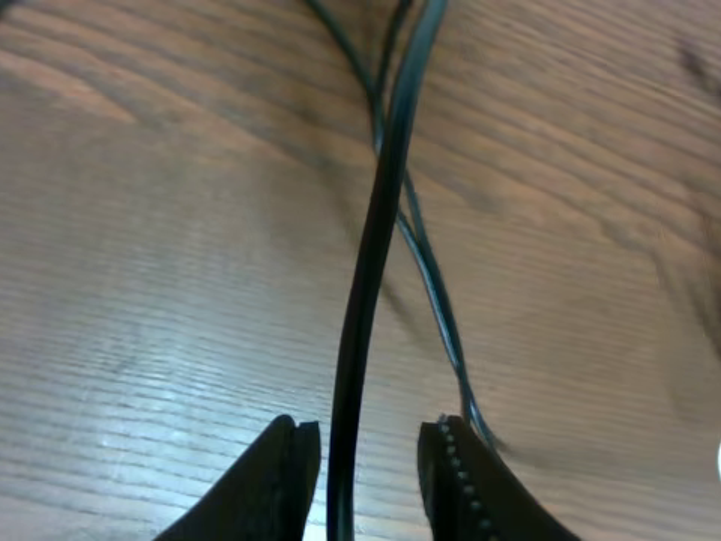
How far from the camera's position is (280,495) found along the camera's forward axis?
3.01 inches

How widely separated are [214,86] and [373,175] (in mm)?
83

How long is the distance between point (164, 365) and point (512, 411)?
0.18 metres

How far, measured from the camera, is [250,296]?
231 mm

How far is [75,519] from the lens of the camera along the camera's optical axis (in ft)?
0.73

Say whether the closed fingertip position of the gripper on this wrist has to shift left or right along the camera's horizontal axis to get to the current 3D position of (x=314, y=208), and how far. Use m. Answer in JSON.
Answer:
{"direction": "left", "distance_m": 0.023}

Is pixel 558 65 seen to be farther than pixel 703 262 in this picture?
No

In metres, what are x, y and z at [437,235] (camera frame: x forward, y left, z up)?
(0.247, -0.039, 0.018)

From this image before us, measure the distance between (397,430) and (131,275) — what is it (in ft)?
0.49

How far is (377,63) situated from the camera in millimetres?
236

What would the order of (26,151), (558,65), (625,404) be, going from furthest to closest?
(625,404)
(558,65)
(26,151)

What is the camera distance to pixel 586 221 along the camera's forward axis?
0.861 ft

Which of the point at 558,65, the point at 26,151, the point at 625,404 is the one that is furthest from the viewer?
the point at 625,404

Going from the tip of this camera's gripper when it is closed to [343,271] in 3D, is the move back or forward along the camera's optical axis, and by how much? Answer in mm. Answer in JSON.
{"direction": "forward", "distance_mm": 144}

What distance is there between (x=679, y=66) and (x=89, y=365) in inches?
13.49

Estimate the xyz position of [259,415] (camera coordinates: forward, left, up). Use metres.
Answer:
(0.236, 0.049, -0.070)

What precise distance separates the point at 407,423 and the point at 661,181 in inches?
7.69

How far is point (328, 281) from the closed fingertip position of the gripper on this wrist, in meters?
0.15

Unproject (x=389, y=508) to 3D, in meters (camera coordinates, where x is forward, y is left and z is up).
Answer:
(0.252, -0.015, -0.124)

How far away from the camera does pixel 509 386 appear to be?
0.26 metres

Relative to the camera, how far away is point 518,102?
251 mm

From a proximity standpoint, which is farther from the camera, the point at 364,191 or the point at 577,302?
the point at 577,302

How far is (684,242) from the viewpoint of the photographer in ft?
0.90

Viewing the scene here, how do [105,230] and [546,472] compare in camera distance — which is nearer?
[105,230]

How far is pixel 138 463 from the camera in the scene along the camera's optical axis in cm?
22.7

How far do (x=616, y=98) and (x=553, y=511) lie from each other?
0.760 ft

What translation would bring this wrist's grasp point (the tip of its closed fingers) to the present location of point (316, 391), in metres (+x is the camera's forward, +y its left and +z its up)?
(0.145, 0.023, -0.026)
